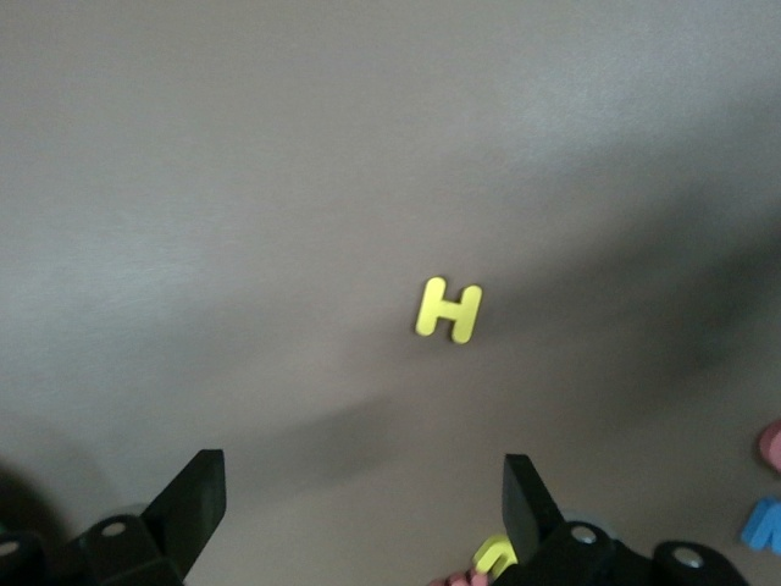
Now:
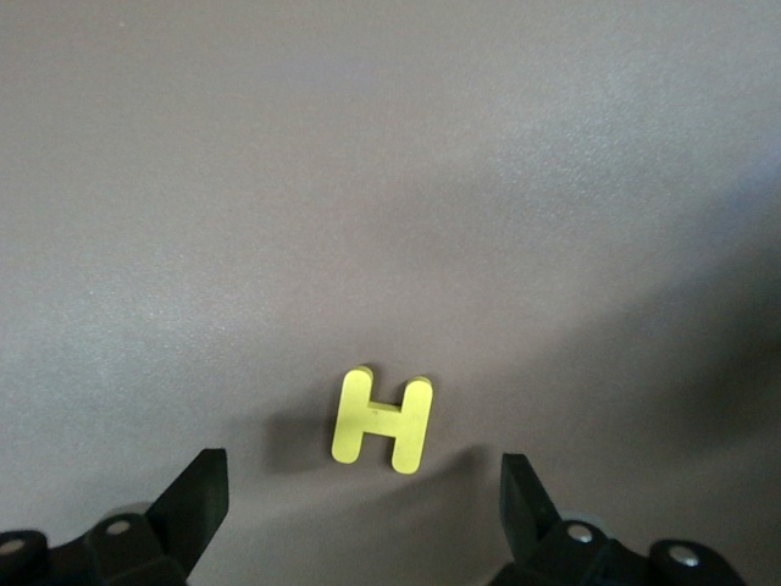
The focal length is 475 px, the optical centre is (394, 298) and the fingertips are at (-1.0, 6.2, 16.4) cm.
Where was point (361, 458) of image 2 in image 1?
[435, 332]
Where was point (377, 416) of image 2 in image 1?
[446, 307]
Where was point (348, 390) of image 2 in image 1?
[428, 291]
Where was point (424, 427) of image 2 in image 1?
[474, 315]
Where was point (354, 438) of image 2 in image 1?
[431, 320]
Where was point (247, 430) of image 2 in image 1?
[361, 316]
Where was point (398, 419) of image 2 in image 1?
[459, 309]
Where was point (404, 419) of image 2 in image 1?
[462, 309]
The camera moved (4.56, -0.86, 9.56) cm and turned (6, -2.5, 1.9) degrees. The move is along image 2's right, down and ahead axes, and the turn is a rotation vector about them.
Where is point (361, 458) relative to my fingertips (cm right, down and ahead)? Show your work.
In image 1: (435, 332)
Lens distortion: small
With the camera's turn undone = (435, 332) rotated by (-6, 2.5, -1.9) degrees = (459, 381)
Parallax in x = 459 - 361 = 98 px
Pixels from centre = 459 - 394 = 65 px
Depth = (focal length · move right - pixels from centre · move ahead) / parallax = (475 · 4.56 - 65 · 9.56) / 98 = (2166 - 621.4) / 98 = 1544.6 / 98 = 15.8 cm
Right of the camera = (x - centre x) · depth / focal length = (361 - 394) · 15.8 / 475 = -1.1 cm
Down from the camera = (y - centre y) · depth / focal length = (458 - 298) · 15.8 / 475 = 5.3 cm
From the fingertips = (right, down, depth) - fingertips = (-1.1, 5.3, 15.8) - (-1.0, 6.2, 16.4) = (-0.1, -0.9, -0.6) cm
Between the fingers? yes
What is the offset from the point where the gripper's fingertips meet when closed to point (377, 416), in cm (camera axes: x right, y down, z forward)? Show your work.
In image 1: (446, 307)
Lens distortion: small
With the camera's turn undone = (446, 307) rotated by (-6, 2.5, -1.9) degrees = (469, 355)
Parallax in x = 469 - 377 = 92 px
Pixels from centre = 469 - 394 = 75 px
Depth = (focal length · move right - pixels from centre · move ahead) / parallax = (475 · 4.56 - 75 · 9.56) / 92 = (2166 - 717) / 92 = 1449 / 92 = 15.8 cm
Right of the camera = (x - centre x) · depth / focal length = (377 - 394) · 15.8 / 475 = -0.6 cm
Down from the camera = (y - centre y) · depth / focal length = (416 - 298) · 15.8 / 475 = 3.9 cm
From the fingertips = (right, down, depth) - fingertips = (-0.6, 3.9, 15.8) - (-1.0, 6.2, 16.4) = (0.4, -2.3, -0.6) cm
Between the fingers? no
